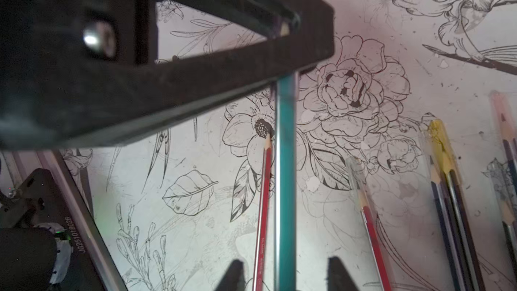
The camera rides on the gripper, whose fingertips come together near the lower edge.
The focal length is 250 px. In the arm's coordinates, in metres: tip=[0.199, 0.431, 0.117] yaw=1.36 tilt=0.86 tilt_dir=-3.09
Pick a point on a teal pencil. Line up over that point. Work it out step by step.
Teal pencil: at (285, 182)
Spot straight below the gripper: (285, 274)
Offset right in the image ≈ 0.003 m
Offset up in the image ≈ 0.031 m
Image right, in the arm's axes = (cos(yaw), sin(yaw)) = (cos(1.36), sin(1.36)) = (0.209, 0.978)
Image up, in the arm's axes = (-sin(yaw), cos(yaw)) = (-0.978, 0.209)
Move = offset right × image right + offset up × image up = 0.003 × (0.209, 0.978) + 0.031 × (-0.978, 0.209) = (-0.030, 0.009) m
Target = tip + move = (0.199, 0.431) + (-0.030, 0.009) = (0.169, 0.440) m
Distance to move = √((-0.030)² + 0.009²) = 0.031 m
Lined up to begin with (within 0.02 m)? 0.031 ≥ 0.02, so no
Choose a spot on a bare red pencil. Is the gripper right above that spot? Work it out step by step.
Bare red pencil: at (262, 222)
Spot straight below the gripper: (285, 274)
Offset right in the image ≈ -0.050 m
Offset up in the image ≈ 0.022 m
Image right, in the arm's axes = (cos(yaw), sin(yaw)) = (cos(1.36), sin(1.36)) = (0.209, 0.978)
Image up, in the arm's axes = (-sin(yaw), cos(yaw)) = (-0.978, 0.209)
Move = offset right × image right + offset up × image up = -0.050 × (0.209, 0.978) + 0.022 × (-0.978, 0.209) = (-0.032, -0.044) m
Target = tip + move = (0.199, 0.431) + (-0.032, -0.044) = (0.167, 0.387) m
Distance to move = √((-0.032)² + (-0.044)²) = 0.054 m
Lined up (within 0.02 m)? 0.054 ≥ 0.02, so no
